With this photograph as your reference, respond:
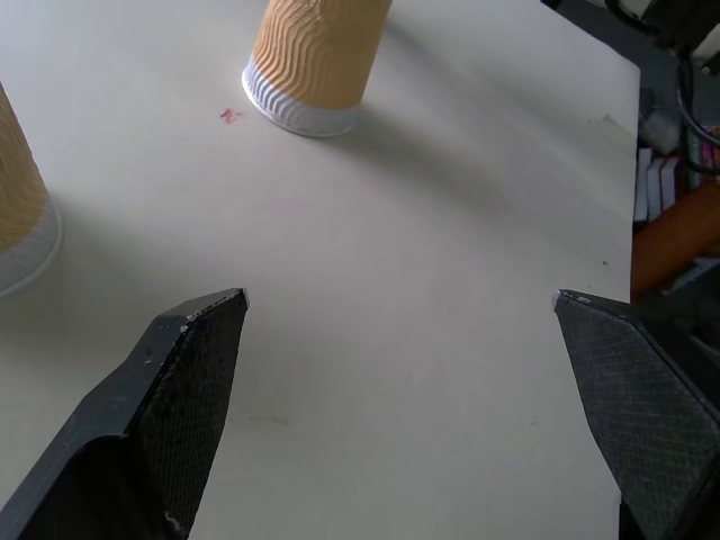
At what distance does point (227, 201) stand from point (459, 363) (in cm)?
13.6

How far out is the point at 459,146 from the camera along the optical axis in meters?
0.316

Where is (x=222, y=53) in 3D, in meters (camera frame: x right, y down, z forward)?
(-0.087, -0.139, 0.276)

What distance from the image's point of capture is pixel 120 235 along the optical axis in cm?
18.4

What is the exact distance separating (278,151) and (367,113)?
0.082 m

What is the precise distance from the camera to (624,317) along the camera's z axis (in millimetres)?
75

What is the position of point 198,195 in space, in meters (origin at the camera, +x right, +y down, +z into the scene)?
(-0.077, -0.037, 0.210)

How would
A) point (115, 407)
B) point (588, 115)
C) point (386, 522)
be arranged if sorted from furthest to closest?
point (588, 115), point (386, 522), point (115, 407)

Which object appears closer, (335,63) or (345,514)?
(345,514)

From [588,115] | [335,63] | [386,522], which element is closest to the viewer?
[386,522]

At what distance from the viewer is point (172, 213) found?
0.199 m

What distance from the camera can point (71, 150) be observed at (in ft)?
0.650

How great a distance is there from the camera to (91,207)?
0.612ft

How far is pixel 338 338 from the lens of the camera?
0.639ft

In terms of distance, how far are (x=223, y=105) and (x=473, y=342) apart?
0.620ft

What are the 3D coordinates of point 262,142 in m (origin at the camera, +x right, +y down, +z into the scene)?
(-0.054, -0.072, 0.245)

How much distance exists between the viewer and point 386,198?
0.256 m

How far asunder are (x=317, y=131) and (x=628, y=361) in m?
0.219

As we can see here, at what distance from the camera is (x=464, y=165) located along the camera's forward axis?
304 millimetres

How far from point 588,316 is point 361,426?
11.4 centimetres

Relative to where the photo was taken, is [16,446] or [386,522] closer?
[16,446]

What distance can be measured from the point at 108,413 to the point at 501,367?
0.193m

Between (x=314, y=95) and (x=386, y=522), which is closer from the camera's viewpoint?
(x=386, y=522)
